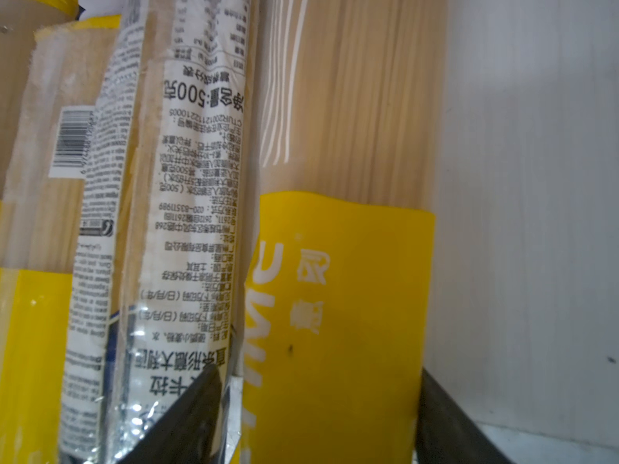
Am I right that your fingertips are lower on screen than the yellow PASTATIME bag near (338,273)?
Yes.
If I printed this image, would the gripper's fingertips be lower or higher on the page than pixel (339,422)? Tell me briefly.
The gripper's fingertips are higher in the image.
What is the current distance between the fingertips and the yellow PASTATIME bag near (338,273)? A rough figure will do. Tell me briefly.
The yellow PASTATIME bag near (338,273) sits 4 centimetres from the gripper's fingertips.
